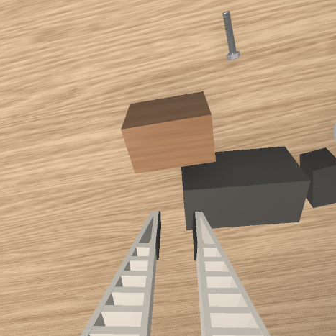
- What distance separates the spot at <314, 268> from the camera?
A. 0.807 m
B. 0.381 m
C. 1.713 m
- B
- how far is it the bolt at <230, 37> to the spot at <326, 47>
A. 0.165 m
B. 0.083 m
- B
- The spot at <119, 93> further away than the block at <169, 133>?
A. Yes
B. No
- A
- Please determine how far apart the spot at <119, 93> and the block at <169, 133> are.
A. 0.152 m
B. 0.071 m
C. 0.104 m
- B
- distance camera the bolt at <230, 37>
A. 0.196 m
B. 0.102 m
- A
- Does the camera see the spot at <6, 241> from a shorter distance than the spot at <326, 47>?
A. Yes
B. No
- B
